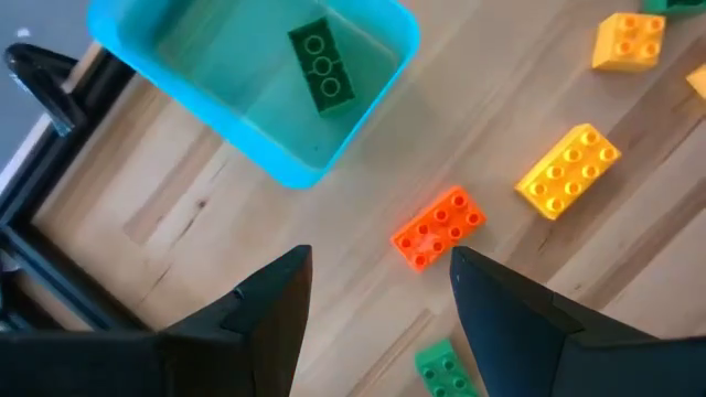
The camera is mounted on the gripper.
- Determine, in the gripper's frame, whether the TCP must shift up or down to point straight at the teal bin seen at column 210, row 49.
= up
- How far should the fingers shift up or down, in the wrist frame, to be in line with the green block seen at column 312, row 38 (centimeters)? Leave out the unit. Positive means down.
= -7.8
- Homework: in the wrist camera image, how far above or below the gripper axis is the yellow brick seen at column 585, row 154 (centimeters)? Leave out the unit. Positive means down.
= -0.2
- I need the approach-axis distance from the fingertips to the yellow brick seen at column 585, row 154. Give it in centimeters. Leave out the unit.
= 14.6
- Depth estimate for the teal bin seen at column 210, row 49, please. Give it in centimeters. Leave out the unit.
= 28.6
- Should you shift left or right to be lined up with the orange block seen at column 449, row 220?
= right
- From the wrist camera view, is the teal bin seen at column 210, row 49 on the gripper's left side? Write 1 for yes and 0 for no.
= 1
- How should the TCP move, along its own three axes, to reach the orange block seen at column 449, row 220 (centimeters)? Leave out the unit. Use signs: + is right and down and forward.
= (5.7, 4.5, 14.2)
